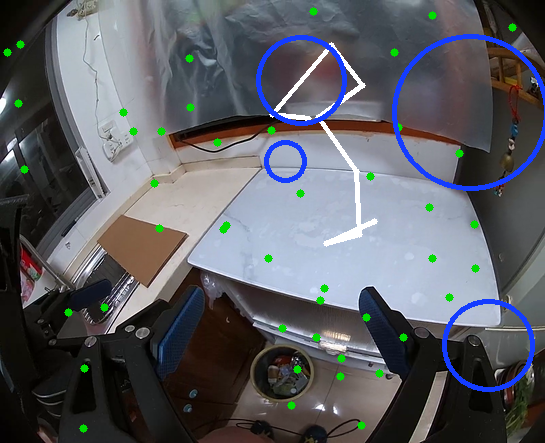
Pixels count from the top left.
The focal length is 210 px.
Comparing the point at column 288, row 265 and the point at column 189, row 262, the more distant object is the point at column 189, row 262.
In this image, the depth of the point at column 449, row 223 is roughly 364 millimetres.
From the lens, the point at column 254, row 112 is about 521 millimetres away.
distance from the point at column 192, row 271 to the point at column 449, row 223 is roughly 639 millimetres
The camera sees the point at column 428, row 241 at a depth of 350 millimetres.
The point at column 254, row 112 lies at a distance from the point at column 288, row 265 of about 431 millimetres.
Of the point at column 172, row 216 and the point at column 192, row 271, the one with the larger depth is the point at column 172, row 216.
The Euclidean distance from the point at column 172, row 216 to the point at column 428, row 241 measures 717 millimetres.
